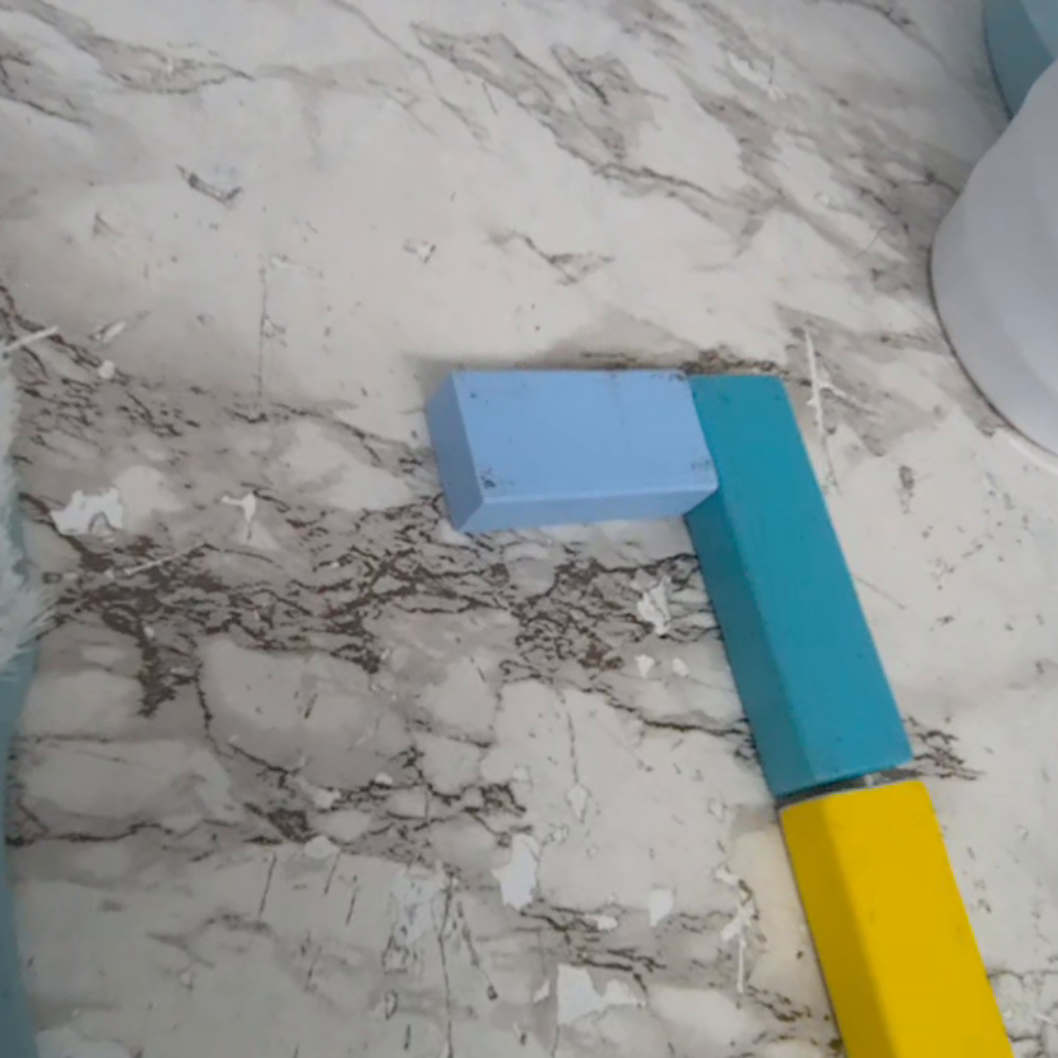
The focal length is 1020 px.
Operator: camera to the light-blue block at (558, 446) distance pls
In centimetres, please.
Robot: 21.5 centimetres.
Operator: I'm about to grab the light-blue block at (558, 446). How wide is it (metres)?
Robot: 0.031 metres.
